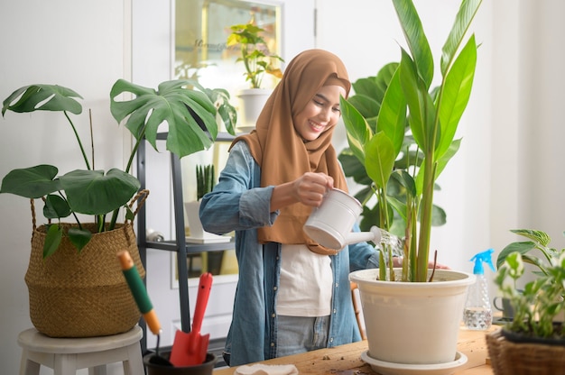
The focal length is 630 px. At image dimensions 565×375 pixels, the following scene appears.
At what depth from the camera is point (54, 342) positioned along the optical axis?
188 centimetres

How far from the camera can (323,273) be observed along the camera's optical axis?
5.50 feet

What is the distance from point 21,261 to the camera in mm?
2305

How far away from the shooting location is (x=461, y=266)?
362cm

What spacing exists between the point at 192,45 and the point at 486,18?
6.10 feet

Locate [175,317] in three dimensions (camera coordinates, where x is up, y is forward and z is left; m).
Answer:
(-0.55, 2.67, 0.45)

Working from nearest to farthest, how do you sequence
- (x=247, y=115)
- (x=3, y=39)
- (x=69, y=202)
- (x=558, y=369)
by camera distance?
1. (x=558, y=369)
2. (x=69, y=202)
3. (x=3, y=39)
4. (x=247, y=115)

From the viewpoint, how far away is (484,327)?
1.67 meters

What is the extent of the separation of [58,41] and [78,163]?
1.53 feet

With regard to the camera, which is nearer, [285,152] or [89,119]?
[285,152]

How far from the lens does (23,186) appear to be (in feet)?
5.95

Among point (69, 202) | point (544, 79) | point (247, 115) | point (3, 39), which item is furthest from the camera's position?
point (544, 79)

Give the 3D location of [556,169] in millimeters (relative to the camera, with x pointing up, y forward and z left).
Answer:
(96, 3273, -1426)

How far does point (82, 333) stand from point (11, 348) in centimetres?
57

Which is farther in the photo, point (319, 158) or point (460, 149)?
point (460, 149)

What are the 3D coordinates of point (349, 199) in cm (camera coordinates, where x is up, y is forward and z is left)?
(-2, 113, -12)

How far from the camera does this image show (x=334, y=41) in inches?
124

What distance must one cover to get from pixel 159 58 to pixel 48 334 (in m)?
1.22

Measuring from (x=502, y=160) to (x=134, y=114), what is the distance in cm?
245

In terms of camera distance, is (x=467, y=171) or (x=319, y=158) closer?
(x=319, y=158)

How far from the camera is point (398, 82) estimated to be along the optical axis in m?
1.22

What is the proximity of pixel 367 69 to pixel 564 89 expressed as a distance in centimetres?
101

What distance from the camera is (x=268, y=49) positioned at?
285 cm
